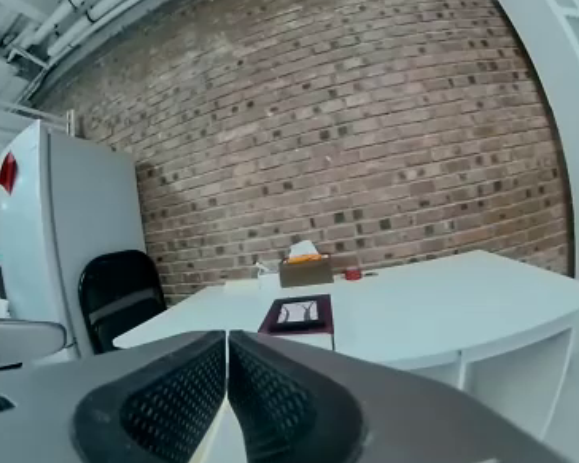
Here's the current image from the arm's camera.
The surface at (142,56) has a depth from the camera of 1080 millimeters.
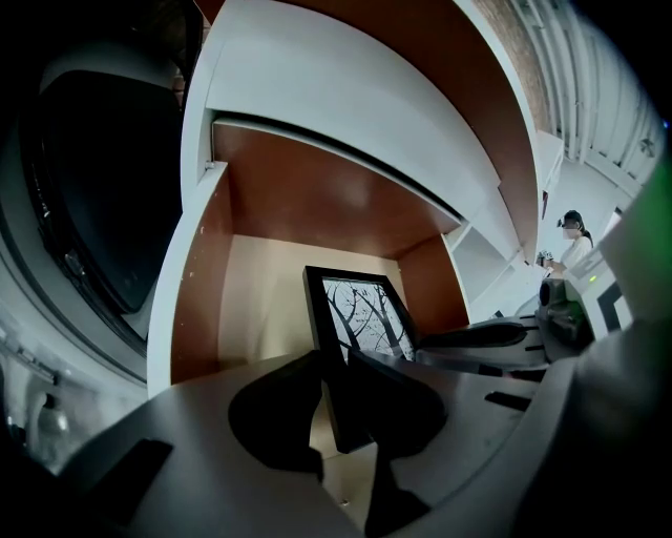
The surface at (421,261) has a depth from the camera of 242 millimeters.
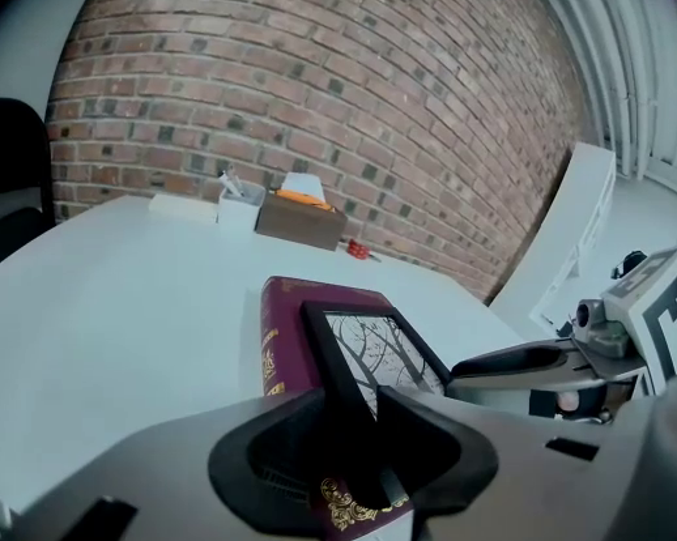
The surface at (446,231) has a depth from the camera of 742 millimeters.
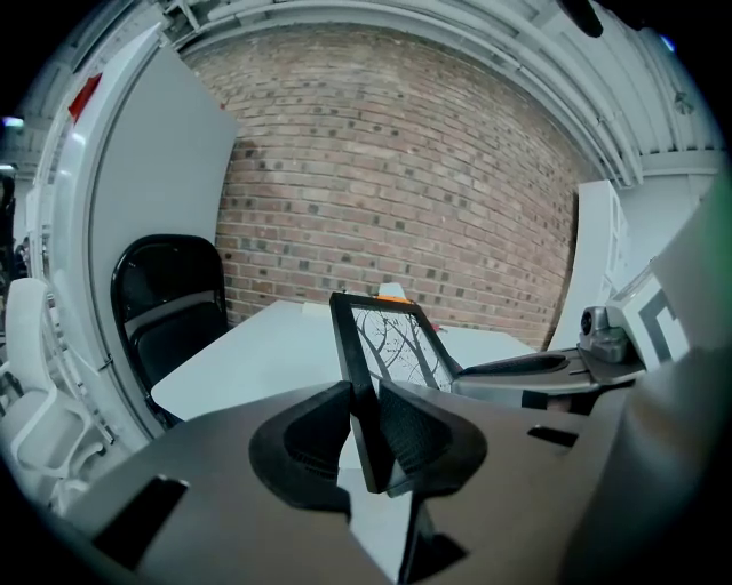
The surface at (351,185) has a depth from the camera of 638 millimeters.
